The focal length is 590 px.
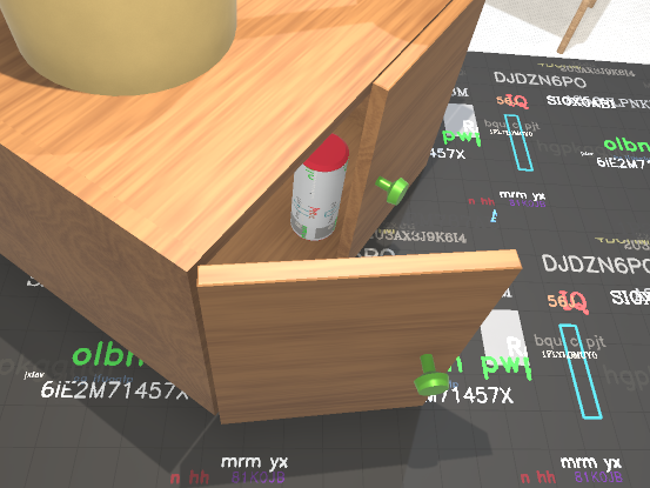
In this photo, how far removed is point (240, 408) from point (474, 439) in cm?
23.3

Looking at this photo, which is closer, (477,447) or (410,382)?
(410,382)

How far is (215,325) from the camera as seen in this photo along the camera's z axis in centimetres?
38.6

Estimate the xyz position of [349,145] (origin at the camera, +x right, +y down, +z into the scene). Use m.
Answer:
(0.032, -0.129, 0.763)

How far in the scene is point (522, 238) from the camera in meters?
0.725

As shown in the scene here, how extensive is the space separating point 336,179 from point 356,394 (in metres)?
0.206

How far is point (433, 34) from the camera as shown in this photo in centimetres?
48.1

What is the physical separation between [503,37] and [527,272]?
71.26 inches

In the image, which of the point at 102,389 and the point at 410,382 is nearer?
the point at 410,382

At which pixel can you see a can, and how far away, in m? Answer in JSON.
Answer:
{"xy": [319, 189], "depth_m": 0.593}

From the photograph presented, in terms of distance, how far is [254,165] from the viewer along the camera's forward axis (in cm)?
39.0

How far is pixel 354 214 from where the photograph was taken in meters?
0.584

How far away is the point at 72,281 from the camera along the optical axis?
537 millimetres

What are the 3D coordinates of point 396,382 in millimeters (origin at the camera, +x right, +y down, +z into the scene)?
(64, 122, 529)

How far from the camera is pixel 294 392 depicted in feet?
1.701

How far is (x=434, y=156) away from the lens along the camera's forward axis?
2.570 ft

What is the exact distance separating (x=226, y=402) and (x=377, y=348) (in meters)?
0.153
